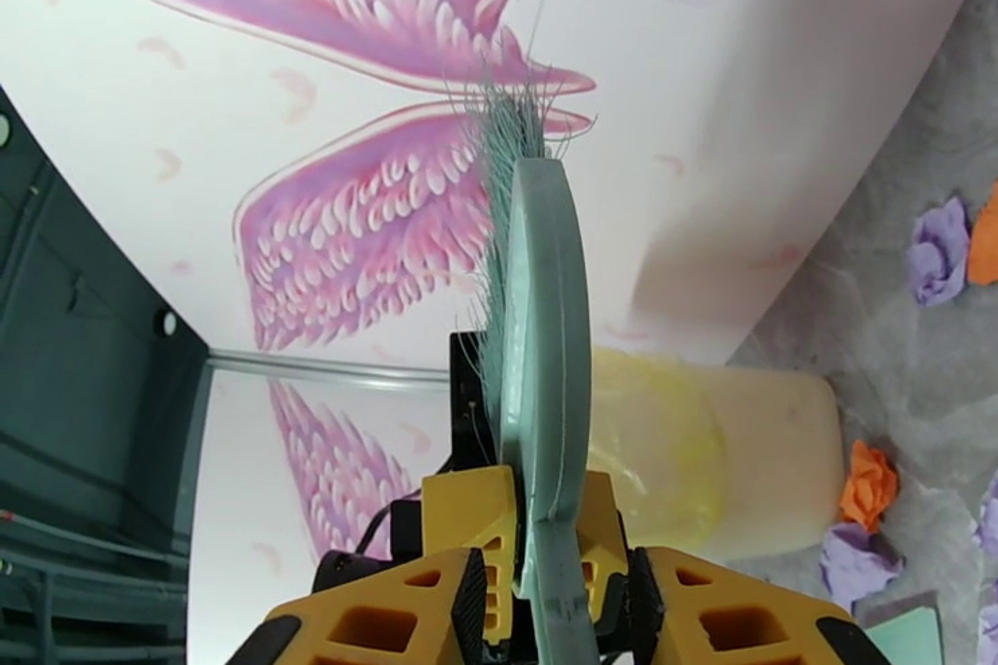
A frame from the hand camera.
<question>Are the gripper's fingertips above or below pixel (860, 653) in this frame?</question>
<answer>above</answer>
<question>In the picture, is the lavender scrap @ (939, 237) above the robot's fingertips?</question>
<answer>yes</answer>
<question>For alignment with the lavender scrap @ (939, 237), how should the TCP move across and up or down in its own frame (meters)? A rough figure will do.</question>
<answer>right 0.28, down 0.04</answer>
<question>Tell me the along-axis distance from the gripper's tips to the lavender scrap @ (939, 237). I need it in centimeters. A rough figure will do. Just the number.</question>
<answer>26</answer>
